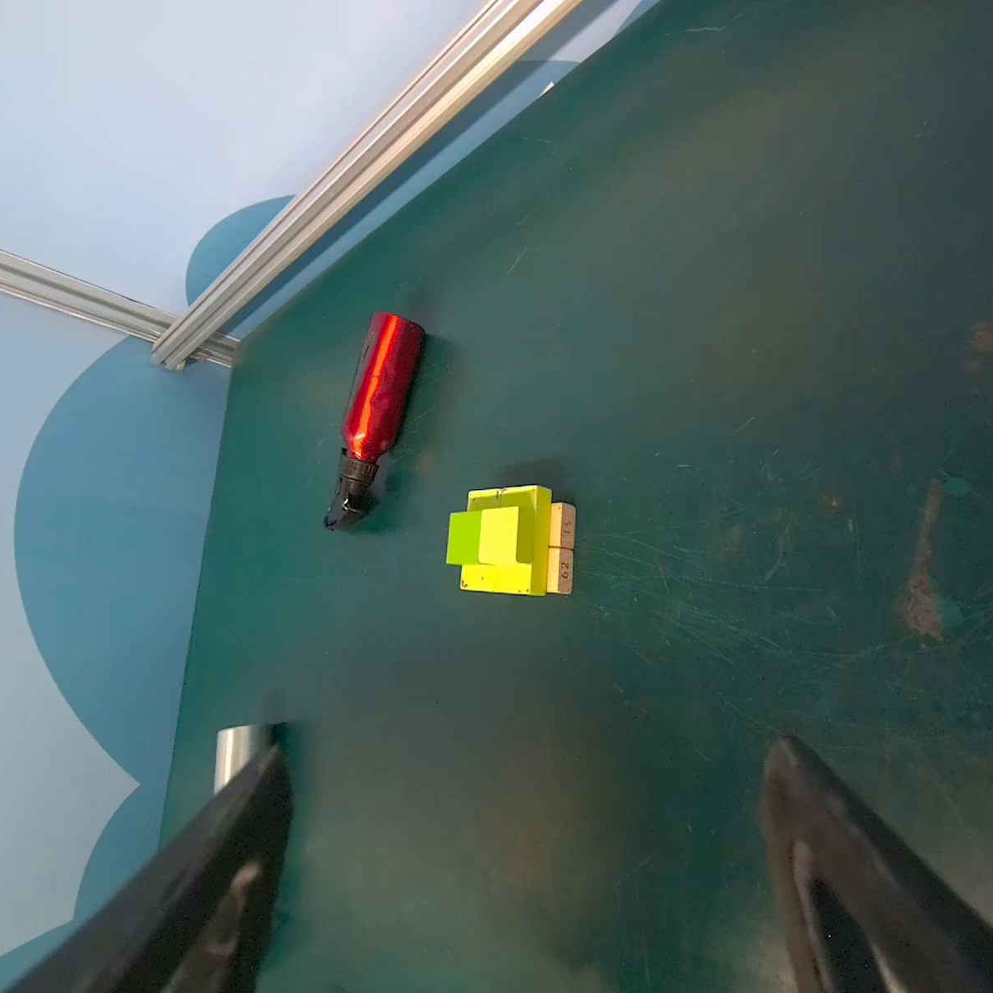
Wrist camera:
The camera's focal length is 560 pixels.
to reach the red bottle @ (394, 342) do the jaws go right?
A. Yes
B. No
B
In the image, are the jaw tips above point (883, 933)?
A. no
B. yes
B
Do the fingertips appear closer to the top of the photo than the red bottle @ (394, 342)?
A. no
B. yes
A
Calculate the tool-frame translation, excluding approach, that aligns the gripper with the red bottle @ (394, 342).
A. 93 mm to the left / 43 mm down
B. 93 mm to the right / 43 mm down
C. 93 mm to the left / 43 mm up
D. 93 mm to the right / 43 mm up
A
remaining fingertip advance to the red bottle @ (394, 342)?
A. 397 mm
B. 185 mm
A
